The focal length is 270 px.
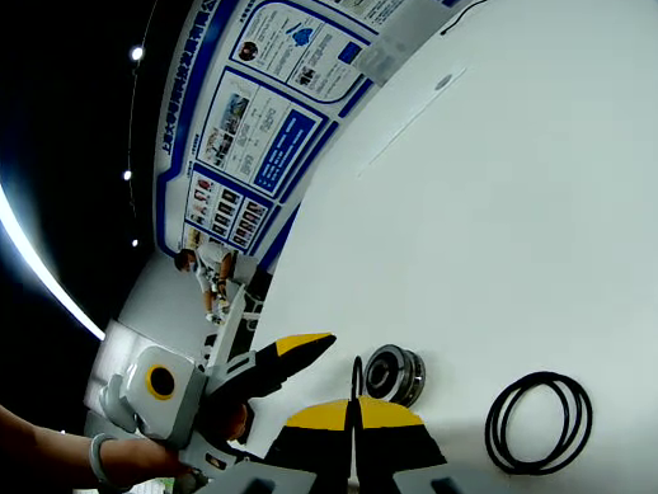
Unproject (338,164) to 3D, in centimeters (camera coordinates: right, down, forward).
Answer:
(2.5, -23.9, 75.4)

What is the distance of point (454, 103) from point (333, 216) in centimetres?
30.5

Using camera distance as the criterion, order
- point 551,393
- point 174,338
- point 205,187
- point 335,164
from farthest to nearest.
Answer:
1. point 174,338
2. point 205,187
3. point 335,164
4. point 551,393

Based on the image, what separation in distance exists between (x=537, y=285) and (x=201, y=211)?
12.222 ft

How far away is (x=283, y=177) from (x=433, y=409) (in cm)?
275.9

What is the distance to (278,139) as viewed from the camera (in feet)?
7.762

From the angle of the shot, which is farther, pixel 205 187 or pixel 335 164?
pixel 205 187

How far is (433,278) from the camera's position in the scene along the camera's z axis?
0.182 m

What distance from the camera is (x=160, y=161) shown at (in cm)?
275.8

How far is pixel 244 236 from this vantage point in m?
3.545

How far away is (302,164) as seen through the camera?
255.2cm

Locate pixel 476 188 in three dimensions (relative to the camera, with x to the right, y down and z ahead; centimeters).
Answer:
(11.3, -4.8, 18.2)

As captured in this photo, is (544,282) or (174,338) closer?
(544,282)

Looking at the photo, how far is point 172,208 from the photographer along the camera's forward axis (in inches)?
132.70

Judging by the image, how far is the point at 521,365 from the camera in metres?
0.091

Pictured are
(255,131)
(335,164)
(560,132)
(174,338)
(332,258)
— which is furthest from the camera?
(174,338)

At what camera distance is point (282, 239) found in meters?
3.439

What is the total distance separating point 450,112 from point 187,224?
3.976 m

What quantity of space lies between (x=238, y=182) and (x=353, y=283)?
2.855m

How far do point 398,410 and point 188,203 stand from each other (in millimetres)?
3745

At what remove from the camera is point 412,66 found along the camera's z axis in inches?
25.20

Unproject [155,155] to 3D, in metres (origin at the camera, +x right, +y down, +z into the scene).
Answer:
(-2.149, -1.167, 2.688)

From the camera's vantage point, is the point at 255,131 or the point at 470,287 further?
the point at 255,131
